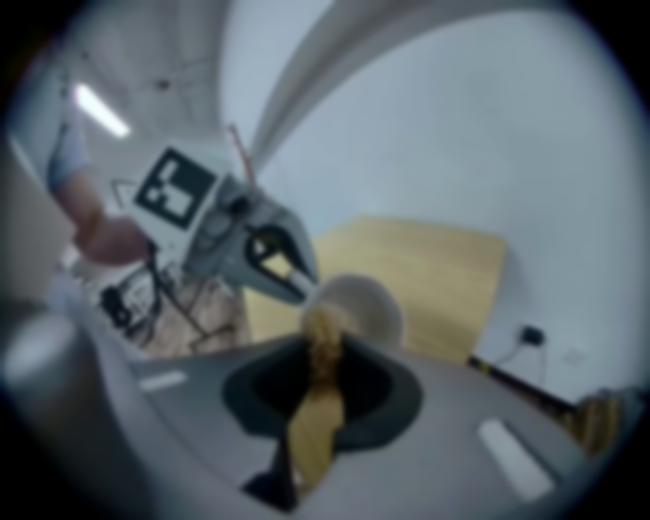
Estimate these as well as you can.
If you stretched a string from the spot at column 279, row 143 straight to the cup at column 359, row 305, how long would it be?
136.2 cm

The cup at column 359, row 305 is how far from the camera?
18.0 cm

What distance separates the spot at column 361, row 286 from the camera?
16.8 cm

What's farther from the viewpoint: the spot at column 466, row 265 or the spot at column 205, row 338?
the spot at column 205, row 338

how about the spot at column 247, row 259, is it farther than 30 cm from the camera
no

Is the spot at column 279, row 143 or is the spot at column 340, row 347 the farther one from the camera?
the spot at column 279, row 143

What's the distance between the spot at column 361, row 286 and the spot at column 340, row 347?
8.4 cm

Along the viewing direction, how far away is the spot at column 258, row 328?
28.4 cm

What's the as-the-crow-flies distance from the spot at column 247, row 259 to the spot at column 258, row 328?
21.1 cm

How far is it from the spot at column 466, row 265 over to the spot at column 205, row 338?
195.8 cm

